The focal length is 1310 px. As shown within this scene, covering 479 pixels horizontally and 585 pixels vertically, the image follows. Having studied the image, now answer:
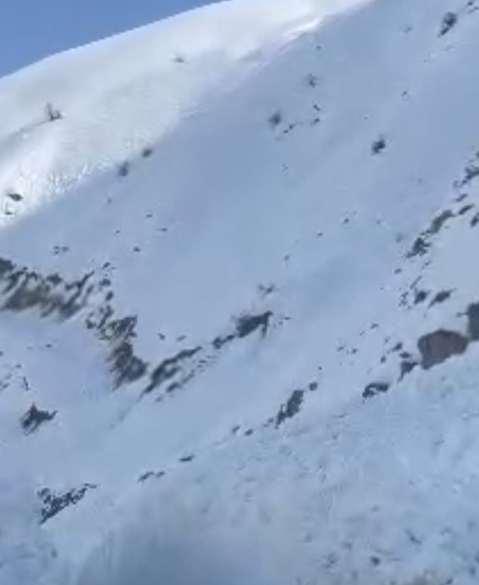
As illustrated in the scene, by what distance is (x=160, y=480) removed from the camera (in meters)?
22.8

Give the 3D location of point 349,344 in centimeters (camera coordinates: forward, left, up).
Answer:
(3144, -264, -126)

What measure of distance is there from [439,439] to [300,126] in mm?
39257

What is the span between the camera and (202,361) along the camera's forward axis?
4017cm

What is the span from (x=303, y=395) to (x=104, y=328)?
20.2 m

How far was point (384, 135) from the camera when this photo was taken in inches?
1768

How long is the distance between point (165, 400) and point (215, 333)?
3.35m

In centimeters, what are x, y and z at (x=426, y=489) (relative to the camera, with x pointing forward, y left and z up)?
(1180, -170, -179)

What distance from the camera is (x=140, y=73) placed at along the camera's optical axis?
67031 mm

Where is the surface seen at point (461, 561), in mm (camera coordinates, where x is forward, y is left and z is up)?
(9612, -1647, -1999)

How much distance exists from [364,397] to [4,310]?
3417cm

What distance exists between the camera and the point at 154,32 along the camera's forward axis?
2951 inches

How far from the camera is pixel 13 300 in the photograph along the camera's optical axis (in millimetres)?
56472

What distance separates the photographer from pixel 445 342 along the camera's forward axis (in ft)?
85.1

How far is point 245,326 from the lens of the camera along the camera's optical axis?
39.9m

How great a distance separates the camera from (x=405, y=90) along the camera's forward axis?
154 feet

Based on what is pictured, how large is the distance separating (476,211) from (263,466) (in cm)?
1653

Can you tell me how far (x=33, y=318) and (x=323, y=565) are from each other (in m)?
43.1
